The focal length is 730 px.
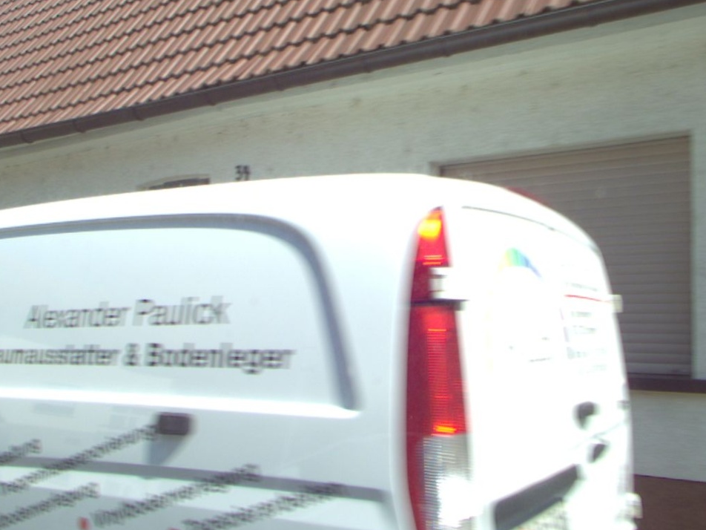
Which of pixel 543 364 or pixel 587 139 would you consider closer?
pixel 543 364

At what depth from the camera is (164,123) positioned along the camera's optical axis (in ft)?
19.3

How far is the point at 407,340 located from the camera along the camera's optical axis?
6.08 feet

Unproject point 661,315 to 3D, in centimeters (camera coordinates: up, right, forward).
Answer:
(-28, 175, 420)

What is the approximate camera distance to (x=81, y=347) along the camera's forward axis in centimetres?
215

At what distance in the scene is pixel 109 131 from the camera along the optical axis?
20.6 ft

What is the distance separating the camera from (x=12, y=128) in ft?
22.9

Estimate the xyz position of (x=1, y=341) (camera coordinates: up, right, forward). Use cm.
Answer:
(-25, -118, 240)

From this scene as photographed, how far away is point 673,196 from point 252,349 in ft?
10.7

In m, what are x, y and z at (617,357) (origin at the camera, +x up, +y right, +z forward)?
(-0.33, 0.97, 2.69)

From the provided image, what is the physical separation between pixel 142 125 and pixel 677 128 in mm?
4056

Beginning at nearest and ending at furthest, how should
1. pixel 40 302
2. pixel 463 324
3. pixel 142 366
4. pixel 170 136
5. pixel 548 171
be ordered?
pixel 463 324 → pixel 142 366 → pixel 40 302 → pixel 548 171 → pixel 170 136

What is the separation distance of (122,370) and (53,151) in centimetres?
538

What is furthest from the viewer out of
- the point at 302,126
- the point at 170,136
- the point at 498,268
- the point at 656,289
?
the point at 170,136

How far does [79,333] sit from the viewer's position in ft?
7.26

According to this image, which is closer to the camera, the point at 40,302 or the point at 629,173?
the point at 40,302

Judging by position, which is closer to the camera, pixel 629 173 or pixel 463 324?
pixel 463 324

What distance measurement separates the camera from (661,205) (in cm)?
424

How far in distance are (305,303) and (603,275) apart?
1582 mm

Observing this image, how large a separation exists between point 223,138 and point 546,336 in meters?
4.25

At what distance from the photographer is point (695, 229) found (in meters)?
4.14

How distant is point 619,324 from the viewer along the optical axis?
2.82m

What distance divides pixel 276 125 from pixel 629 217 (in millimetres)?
2611
